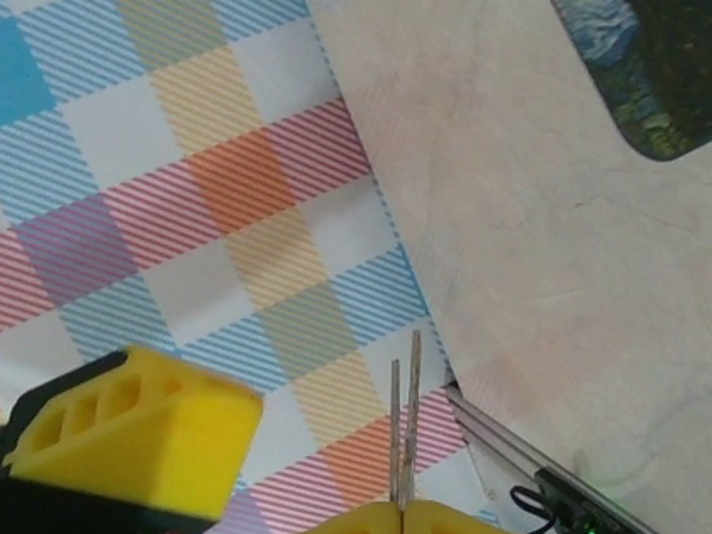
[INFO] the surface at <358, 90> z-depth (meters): 0.605
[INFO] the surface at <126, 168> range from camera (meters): 0.672
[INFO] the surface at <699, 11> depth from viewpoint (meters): 0.130
